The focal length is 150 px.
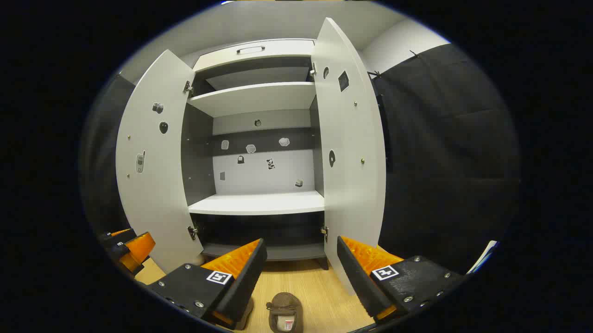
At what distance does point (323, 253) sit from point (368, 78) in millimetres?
548

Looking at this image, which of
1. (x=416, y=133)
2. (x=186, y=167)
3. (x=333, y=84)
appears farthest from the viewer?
(x=416, y=133)

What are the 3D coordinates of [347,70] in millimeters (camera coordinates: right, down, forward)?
(89, -201, 194)

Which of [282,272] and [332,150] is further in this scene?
[282,272]

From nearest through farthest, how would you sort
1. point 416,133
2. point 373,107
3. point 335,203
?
point 373,107
point 335,203
point 416,133

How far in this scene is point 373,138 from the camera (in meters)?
0.173

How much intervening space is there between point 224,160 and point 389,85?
4.434 ft

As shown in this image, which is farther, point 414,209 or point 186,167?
point 414,209

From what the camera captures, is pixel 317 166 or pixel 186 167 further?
pixel 317 166

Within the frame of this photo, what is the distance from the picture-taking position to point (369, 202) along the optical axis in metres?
0.191

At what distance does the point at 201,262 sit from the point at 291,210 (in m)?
0.505

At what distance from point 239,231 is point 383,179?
0.665 meters

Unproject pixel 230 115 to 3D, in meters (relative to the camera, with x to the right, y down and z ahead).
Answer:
(-0.361, -0.339, 0.695)

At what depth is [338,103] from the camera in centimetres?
26.7

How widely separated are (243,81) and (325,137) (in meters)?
0.575

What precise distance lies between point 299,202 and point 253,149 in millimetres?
396

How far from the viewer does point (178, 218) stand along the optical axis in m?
0.335

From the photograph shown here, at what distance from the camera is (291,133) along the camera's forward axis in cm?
72.6

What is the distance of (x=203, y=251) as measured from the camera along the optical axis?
0.400 m

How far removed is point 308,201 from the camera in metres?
0.515

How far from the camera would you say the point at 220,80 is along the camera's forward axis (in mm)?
523

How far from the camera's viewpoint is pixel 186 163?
0.449m

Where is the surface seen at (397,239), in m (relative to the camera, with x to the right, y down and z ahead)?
(0.751, 0.588, 0.799)
